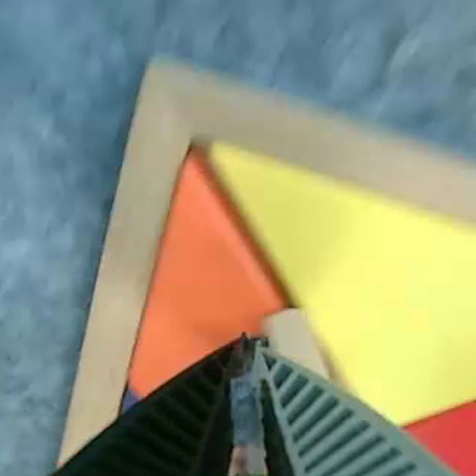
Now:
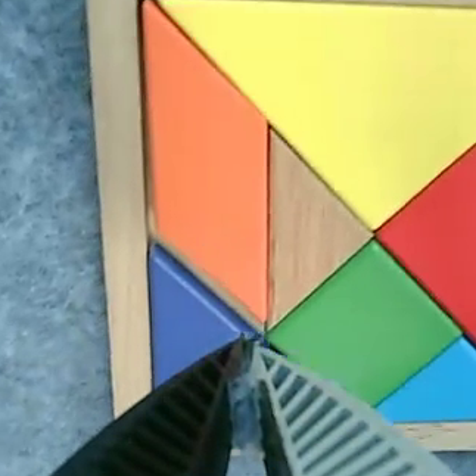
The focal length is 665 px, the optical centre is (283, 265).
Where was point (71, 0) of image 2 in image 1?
[115, 107]
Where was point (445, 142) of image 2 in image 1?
out of view
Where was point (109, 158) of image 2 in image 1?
[109, 277]
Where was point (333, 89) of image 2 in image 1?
[378, 290]
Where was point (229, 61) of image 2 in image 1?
[270, 230]
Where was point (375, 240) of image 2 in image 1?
hidden
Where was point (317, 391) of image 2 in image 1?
on the gripper
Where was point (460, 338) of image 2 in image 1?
out of view
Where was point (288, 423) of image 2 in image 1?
on the gripper
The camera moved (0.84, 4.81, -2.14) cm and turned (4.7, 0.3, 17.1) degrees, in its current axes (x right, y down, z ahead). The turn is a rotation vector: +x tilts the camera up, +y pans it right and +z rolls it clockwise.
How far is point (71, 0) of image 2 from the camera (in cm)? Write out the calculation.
Same point in image 1: (115, 107)
Lens distortion: small
Without the rotation = (115, 107) rotated by (-4.7, -0.3, -17.1) degrees = (83, 219)
Shift in y = 219 - 0 = 219 px
Pixels from centre = 219 - 265 = -46 px
Depth = (focal length · move down - pixels from centre · move ahead) / shift = (665 · 4.81 - (-46) · (-2.14)) / 219 = (3198.65 - 98.44) / 219 = 3100.21 / 219 = 14.2 cm
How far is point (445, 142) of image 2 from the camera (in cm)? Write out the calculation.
Same point in image 1: out of view, so can't triangulate
Depth ≈ 15.2 cm
